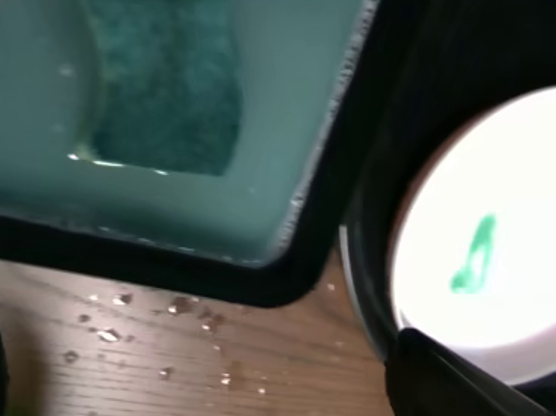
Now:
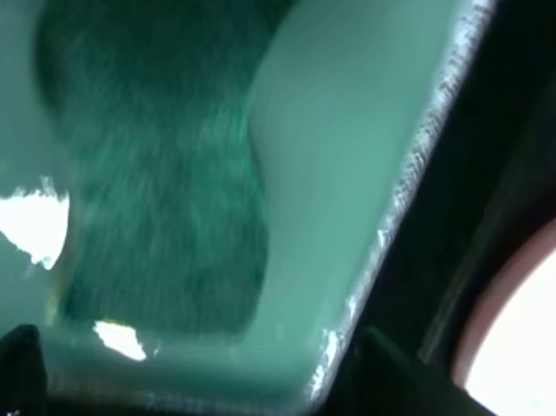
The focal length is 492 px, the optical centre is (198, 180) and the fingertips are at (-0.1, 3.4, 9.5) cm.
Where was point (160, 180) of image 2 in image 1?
[166, 44]
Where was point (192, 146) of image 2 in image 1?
[189, 21]
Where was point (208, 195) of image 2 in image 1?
[200, 60]
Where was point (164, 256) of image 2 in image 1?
[167, 101]
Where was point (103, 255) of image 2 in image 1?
[122, 101]
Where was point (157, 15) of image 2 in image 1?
out of view
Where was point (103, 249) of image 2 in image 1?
[123, 96]
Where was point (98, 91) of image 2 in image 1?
out of view
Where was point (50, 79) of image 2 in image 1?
out of view
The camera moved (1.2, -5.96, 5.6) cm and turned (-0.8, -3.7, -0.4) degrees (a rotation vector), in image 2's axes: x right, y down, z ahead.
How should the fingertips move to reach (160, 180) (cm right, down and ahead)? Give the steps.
Match in image 1: (166, 44)
Lens distortion: small
With the camera's turn undone = (166, 44) rotated by (0.8, 3.7, 0.4) degrees = (199, 37)
Disparity in y = 37 - 180 = -143 px
Pixels from centre = 37 - 180 = -143 px
Depth = (focal length * move down - pixels from centre * move ahead) / disparity = (492 * (-5.96) - (-143) * 5.6) / (-143) = (-2932.32 - (-800.8)) / (-143) = -2131.52 / (-143) = 14.9 cm
Right of the camera = (x - centre x) * depth / focal length = (160 - 198) * 14.9 / 492 = -1.2 cm
Down from the camera = (y - centre y) * depth / focal length = (180 - 180) * 14.9 / 492 = 0.0 cm
From the fingertips = (right, down, depth) - fingertips = (-1.2, 0.0, 14.9) - (-0.1, 3.4, 9.5) = (-1.1, -3.4, 5.4) cm
Is that point where the fingertips would close? no
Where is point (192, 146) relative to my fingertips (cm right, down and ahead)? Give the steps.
Match in image 1: (189, 21)
Lens distortion: small
With the camera's turn undone = (189, 21) rotated by (0.8, 3.7, 0.4) degrees = (222, 13)
Disparity in y = 13 - 146 = -133 px
Pixels from centre = 13 - 180 = -167 px
Depth = (focal length * move down - pixels from centre * move ahead) / disparity = (492 * (-5.96) - (-167) * 5.6) / (-133) = (-2932.32 - (-935.2)) / (-133) = -1997.12 / (-133) = 15.0 cm
Right of the camera = (x - centre x) * depth / focal length = (192 - 198) * 15.0 / 492 = -0.2 cm
Down from the camera = (y - centre y) * depth / focal length = (146 - 180) * 15.0 / 492 = -1.0 cm
From the fingertips = (right, down, depth) - fingertips = (-0.2, -1.0, 15.0) - (-0.1, 3.4, 9.5) = (-0.1, -4.4, 5.5) cm
Is that point where the fingertips would close? no
